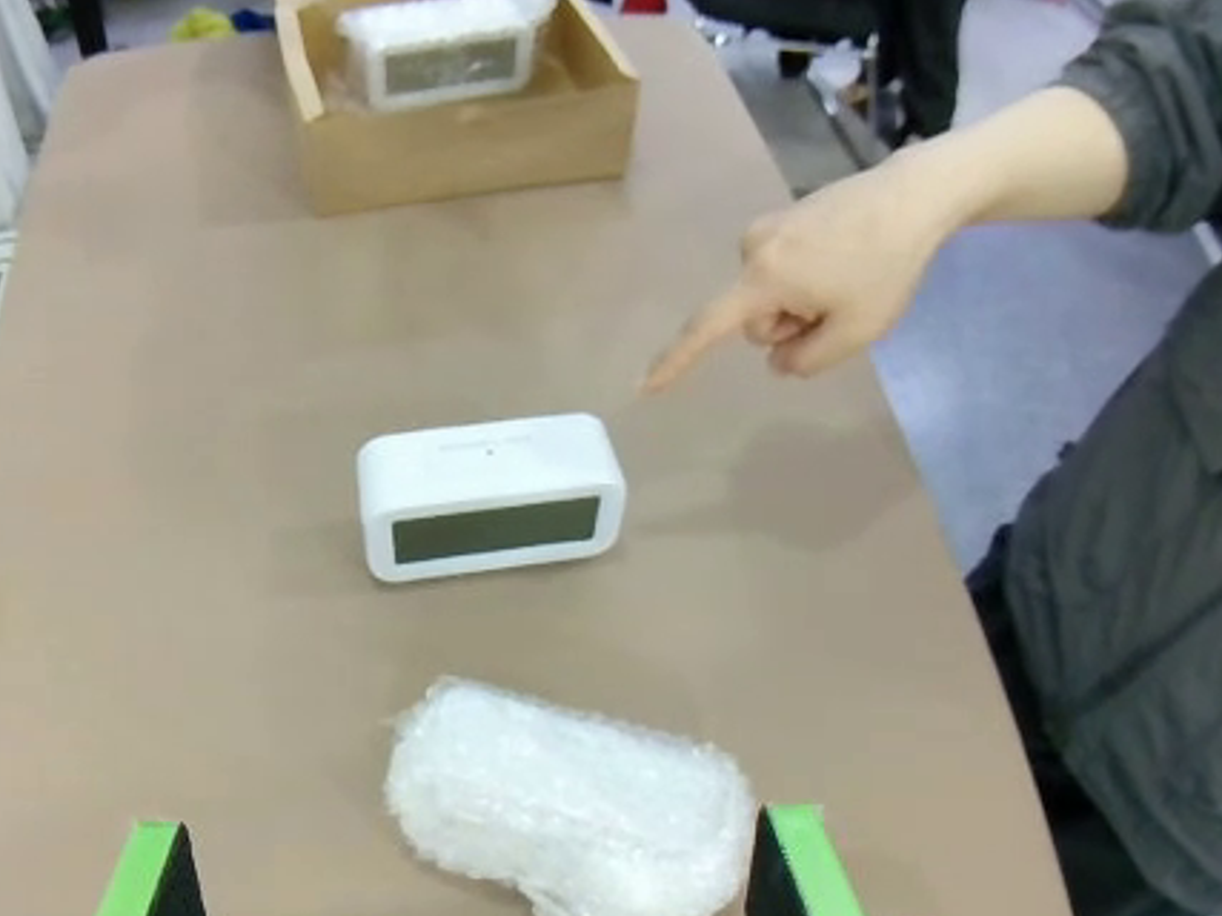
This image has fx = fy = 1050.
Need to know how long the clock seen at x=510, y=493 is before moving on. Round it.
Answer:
Best guess, 13 cm.
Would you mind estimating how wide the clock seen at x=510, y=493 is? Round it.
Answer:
About 8 cm.
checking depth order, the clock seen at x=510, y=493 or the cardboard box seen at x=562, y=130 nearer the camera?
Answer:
The clock, I think.
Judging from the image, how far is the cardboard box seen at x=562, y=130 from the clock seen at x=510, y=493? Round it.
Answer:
Just about 34 cm.
